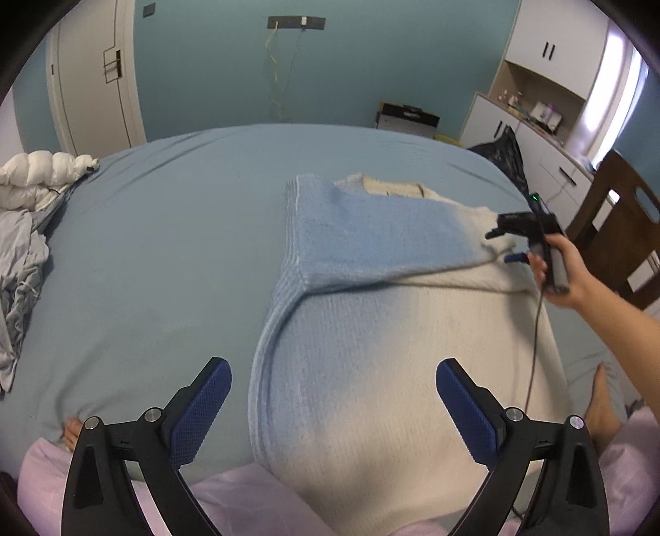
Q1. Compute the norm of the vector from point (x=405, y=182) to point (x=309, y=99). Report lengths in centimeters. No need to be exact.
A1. 114 cm

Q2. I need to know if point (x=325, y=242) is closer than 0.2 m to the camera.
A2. No

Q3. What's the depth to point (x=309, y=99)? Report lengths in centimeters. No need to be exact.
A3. 124 cm

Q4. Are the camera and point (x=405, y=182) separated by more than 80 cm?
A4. No

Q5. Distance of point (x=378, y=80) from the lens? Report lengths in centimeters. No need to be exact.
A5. 118 cm

